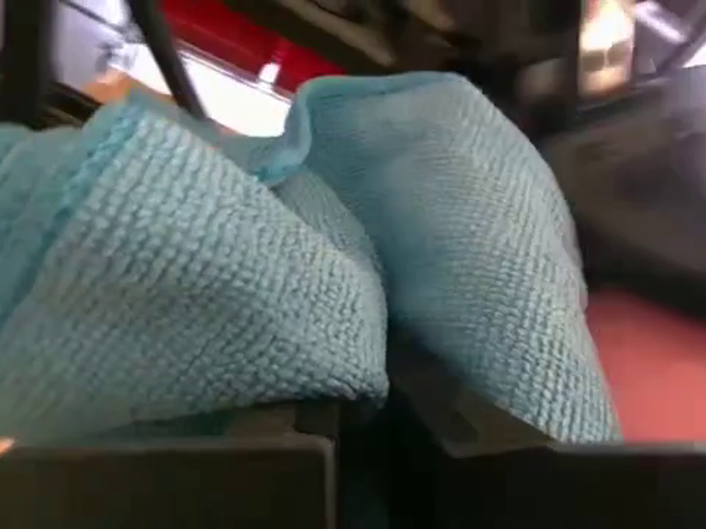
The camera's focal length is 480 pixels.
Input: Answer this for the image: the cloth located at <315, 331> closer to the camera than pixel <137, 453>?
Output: No.
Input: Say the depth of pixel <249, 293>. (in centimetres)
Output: 6.8 cm.
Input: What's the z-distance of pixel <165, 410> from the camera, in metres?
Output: 0.069 m.
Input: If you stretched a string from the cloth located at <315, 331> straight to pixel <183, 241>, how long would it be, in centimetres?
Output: 2.3 cm.
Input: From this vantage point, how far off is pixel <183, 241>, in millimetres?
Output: 64 mm.
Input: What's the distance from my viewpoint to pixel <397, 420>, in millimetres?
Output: 71 mm.
